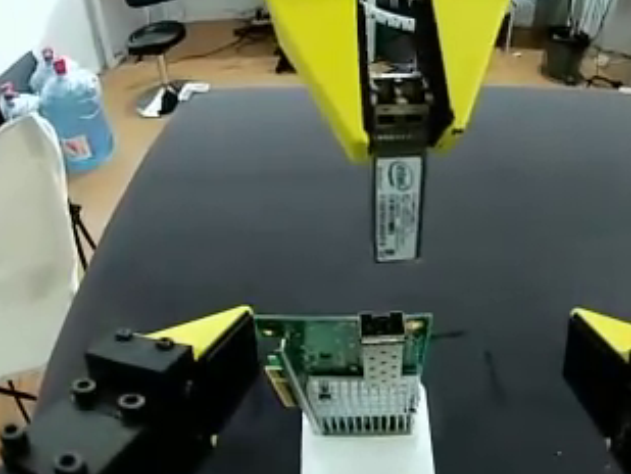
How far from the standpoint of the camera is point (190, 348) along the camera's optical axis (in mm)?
87

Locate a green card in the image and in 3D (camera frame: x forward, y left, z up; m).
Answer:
(344,374), at (0.179, -0.010, -0.059)

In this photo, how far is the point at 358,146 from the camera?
112 millimetres

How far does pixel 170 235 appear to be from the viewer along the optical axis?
39.6 centimetres

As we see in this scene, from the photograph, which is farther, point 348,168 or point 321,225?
point 348,168

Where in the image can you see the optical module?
(395,213)

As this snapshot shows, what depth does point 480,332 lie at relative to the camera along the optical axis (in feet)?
0.981

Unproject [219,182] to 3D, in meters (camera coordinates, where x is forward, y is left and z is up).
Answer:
(0.441, 0.101, 0.053)

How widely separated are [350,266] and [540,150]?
262mm

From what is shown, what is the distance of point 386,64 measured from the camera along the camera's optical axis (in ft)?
6.836

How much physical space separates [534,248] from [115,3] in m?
2.924

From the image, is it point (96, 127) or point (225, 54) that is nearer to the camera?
point (96, 127)

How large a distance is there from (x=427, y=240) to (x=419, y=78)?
261 mm

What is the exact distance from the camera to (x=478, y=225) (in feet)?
1.207

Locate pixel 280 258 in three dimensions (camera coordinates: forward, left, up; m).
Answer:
(0.369, 0.030, -0.019)

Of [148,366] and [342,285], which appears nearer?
[148,366]

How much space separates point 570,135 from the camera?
1.439ft

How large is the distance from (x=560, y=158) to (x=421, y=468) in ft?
1.184

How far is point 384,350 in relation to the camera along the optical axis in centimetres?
15.4
